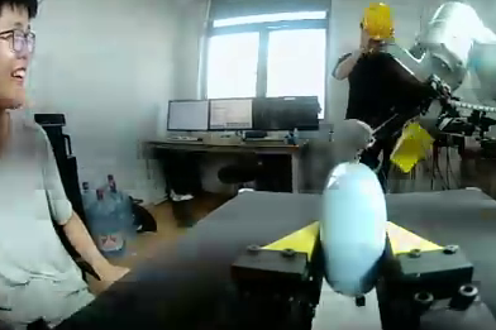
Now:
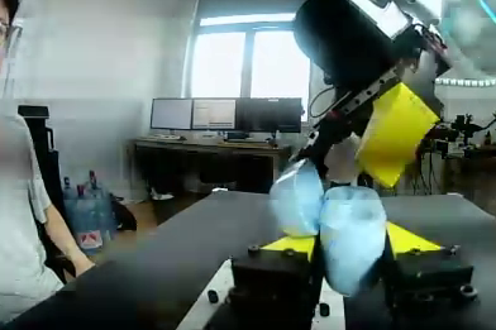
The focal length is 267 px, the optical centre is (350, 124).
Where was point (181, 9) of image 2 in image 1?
[193, 11]
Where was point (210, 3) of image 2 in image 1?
[223, 4]
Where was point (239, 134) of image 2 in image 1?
[257, 133]
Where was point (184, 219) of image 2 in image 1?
[214, 220]
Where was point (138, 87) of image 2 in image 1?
[153, 90]
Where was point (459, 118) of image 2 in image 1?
[475, 112]
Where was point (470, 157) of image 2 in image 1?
[486, 149]
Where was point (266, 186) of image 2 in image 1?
[286, 184]
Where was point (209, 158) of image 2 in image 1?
[228, 158]
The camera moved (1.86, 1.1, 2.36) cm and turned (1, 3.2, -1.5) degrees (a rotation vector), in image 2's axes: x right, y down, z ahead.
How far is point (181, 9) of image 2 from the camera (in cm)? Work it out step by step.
Match in image 1: (193, 11)
Lens distortion: too large to triangulate
Estimated depth: about 261.4 cm
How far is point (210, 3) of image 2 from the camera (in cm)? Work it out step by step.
Match in image 1: (223, 4)
Lens distortion: too large to triangulate
Estimated depth: about 269.6 cm
